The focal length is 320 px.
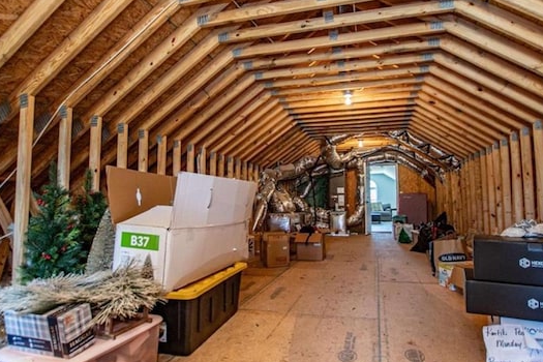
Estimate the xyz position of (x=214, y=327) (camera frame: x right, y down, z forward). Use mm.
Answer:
(-396, 1034, 2310)

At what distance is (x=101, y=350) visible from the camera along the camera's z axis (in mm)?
1402

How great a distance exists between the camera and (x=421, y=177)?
875 cm

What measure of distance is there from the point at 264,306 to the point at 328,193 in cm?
703

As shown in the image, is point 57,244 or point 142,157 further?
point 142,157

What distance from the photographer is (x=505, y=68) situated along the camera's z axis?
9.74 feet

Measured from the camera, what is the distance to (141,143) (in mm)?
3953

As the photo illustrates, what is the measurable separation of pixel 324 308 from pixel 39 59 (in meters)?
3.11

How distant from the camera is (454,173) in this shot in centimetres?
644

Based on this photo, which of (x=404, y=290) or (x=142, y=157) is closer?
(x=404, y=290)

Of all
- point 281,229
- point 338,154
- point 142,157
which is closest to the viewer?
point 142,157

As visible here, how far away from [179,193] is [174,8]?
169cm

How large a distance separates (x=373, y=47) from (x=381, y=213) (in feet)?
28.6

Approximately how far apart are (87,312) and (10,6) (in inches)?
85.8

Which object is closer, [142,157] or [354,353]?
[354,353]

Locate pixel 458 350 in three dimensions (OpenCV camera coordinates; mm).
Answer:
(1171, 1057, 1940)

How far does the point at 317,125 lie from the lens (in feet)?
21.4

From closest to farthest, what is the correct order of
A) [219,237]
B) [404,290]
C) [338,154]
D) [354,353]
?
[354,353] < [219,237] < [404,290] < [338,154]

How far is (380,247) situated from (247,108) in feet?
12.4

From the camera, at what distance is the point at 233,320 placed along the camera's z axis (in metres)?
2.54

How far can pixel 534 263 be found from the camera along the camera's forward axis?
5.10ft

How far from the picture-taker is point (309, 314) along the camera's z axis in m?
2.61

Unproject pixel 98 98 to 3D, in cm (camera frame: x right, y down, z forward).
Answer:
(-174, -83, 341)
